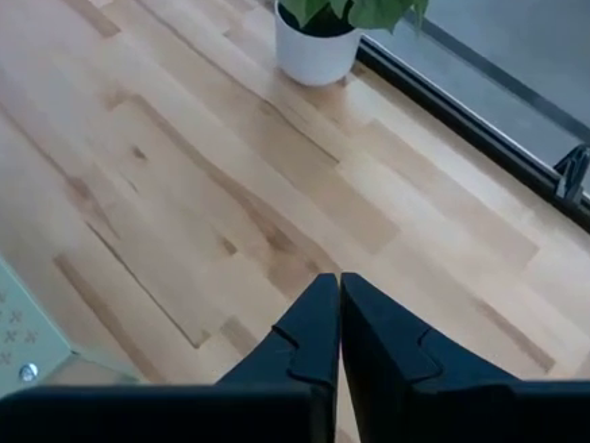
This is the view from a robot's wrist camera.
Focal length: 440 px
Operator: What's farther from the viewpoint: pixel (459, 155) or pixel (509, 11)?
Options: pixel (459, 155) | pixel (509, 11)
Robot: pixel (509, 11)
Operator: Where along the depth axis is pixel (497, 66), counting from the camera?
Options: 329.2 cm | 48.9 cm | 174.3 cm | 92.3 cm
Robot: 174.3 cm
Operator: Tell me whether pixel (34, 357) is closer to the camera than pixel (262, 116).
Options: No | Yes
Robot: Yes
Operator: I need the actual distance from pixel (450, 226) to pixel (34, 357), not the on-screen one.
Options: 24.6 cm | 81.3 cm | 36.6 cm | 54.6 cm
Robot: 36.6 cm
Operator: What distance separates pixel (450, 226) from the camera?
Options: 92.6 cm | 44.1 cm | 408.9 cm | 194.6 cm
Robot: 44.1 cm
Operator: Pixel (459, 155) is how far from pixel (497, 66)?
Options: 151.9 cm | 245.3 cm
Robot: 151.9 cm
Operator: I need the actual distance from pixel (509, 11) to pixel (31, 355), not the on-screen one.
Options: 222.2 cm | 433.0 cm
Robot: 222.2 cm
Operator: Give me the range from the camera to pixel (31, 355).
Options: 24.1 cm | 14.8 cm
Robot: 24.1 cm
